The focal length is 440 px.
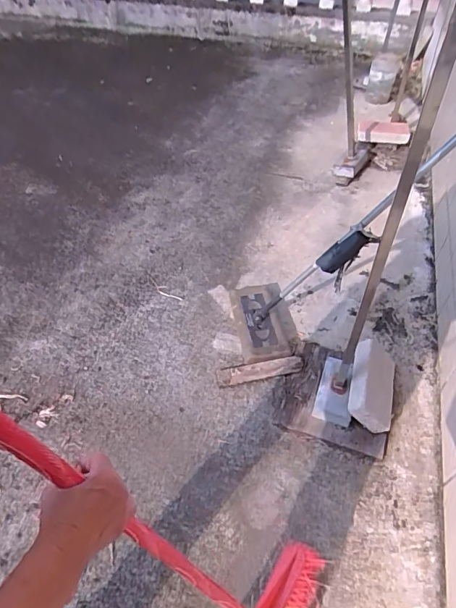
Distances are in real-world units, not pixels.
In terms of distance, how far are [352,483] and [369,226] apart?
2.053 ft

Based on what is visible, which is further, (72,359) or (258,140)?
(258,140)

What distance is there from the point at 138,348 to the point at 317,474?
646mm

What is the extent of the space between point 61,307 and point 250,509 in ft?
2.94

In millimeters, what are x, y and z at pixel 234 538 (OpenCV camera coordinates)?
(16, 536, 1012)

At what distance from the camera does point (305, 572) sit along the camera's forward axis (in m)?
0.86

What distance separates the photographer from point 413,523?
1.03 metres

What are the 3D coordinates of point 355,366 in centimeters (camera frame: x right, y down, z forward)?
(34.5, 17.0, 120.1)

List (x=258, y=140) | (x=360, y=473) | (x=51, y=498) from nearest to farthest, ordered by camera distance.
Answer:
(x=51, y=498) < (x=360, y=473) < (x=258, y=140)

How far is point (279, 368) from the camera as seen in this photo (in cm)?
128.8

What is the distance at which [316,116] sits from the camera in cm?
247.9

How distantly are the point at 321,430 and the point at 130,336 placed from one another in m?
0.65

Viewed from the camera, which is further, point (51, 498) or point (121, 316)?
point (121, 316)

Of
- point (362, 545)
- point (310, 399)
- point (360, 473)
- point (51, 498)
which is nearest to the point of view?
point (51, 498)

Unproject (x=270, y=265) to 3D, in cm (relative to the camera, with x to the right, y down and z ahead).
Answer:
(15.4, -14.1, 160.6)

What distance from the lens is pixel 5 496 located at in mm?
1080

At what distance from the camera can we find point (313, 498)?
1.07m

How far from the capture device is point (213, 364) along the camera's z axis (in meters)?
1.33

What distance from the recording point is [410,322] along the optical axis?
1.42m

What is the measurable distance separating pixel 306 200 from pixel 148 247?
730 millimetres

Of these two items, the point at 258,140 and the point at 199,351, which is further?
the point at 258,140

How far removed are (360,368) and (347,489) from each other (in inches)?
12.01

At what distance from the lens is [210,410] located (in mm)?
1229
